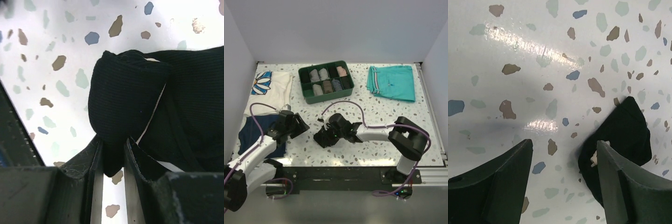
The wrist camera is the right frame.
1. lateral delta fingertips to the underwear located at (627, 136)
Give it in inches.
right by 3.2 inches
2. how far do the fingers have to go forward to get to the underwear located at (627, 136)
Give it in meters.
0.060 meters
